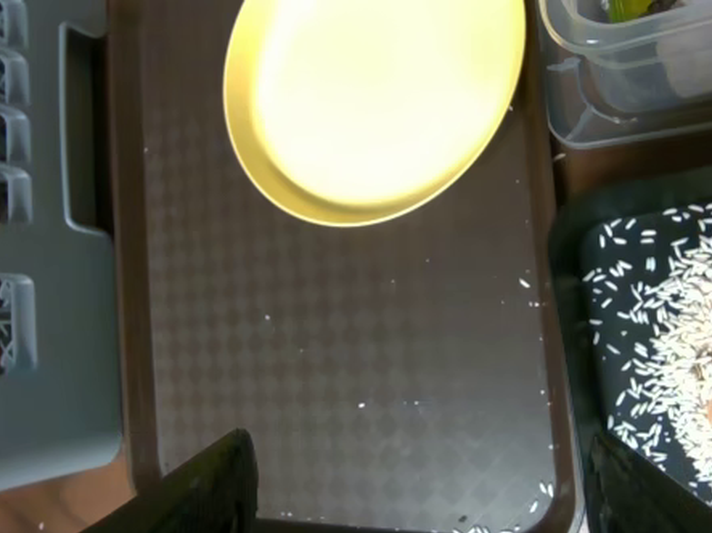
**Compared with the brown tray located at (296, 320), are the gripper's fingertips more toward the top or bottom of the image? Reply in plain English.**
The gripper's fingertips are closer to the bottom edge than the brown tray located at (296, 320).

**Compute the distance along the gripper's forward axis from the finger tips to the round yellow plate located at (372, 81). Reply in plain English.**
25.0 centimeters forward.

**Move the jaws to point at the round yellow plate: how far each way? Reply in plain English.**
Go 2.6 centimeters to the left and 5.4 centimeters up.

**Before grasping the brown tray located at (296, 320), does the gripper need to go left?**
yes

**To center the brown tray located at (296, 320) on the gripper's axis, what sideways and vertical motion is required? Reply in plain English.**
The alignment correction needed for the brown tray located at (296, 320) in the tool frame is 7.4 centimeters to the left and 8.0 centimeters down.

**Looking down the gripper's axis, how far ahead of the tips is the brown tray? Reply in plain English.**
20.9 centimeters ahead.

